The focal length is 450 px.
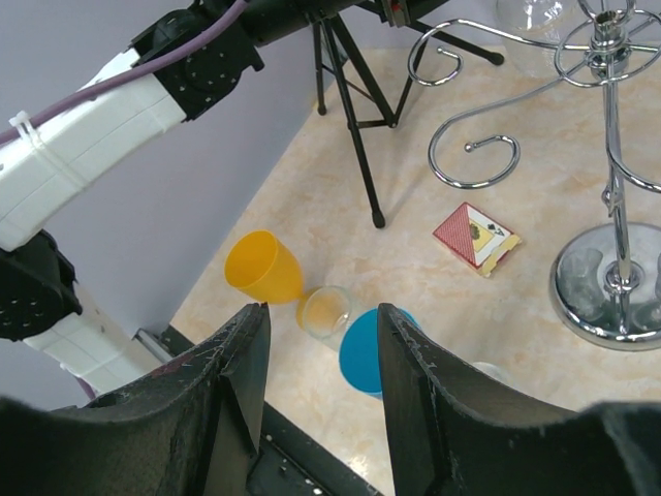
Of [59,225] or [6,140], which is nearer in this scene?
[6,140]

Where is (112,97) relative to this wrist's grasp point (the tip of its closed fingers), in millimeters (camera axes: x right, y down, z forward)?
(-158, -132, 179)

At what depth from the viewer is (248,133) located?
3.038ft

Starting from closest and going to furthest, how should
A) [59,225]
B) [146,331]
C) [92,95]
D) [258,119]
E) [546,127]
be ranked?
[92,95] < [546,127] < [59,225] < [146,331] < [258,119]

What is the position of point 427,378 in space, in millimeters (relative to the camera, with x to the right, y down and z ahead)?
(18, 25, 85)

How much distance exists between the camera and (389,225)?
0.691 m

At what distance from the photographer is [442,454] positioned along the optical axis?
65mm

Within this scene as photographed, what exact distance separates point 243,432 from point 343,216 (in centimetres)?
65.7

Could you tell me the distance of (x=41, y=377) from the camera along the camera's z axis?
75.9 centimetres

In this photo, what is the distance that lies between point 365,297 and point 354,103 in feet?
1.420

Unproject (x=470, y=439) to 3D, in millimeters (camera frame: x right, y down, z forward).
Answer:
(17, 23, 53)

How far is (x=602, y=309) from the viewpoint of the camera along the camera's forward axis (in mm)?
466

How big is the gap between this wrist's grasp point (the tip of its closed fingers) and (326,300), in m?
0.521

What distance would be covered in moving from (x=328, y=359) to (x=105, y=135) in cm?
41.1

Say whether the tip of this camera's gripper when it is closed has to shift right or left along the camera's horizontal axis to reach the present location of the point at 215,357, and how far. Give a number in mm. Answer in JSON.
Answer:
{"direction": "left", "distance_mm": 21}

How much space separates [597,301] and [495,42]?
509 millimetres

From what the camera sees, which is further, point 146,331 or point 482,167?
point 146,331

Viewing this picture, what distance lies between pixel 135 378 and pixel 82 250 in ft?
1.198

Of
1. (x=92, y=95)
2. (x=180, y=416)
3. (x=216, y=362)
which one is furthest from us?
(x=92, y=95)

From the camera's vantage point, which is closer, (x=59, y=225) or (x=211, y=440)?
(x=211, y=440)

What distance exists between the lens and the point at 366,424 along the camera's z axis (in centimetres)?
55.3

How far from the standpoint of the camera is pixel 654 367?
1.424 feet

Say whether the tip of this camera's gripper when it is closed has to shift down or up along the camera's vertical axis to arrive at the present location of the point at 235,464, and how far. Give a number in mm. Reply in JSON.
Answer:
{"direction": "down", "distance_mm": 25}

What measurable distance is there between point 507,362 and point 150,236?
0.648 meters

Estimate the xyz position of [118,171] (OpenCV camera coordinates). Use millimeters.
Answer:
(-363, -132, 762)

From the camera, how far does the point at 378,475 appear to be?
515 mm

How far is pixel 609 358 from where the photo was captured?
45.7 cm
